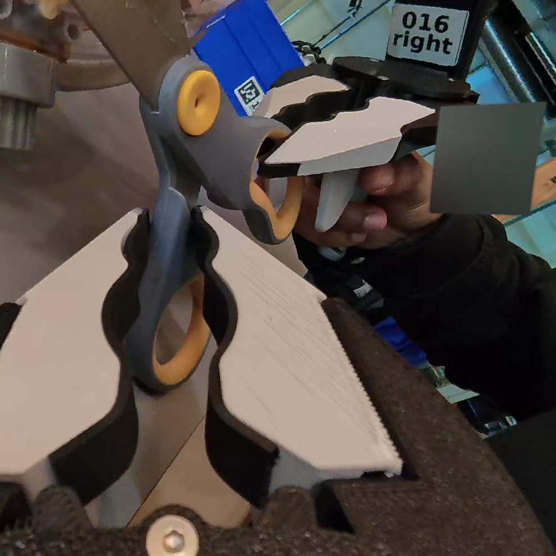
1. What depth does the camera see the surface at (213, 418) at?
7.5 cm.
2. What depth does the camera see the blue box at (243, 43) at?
54.9 cm.
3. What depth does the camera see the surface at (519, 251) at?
43.4 cm.
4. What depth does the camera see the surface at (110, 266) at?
9.8 cm.
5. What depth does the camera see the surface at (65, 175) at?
17.6 cm.
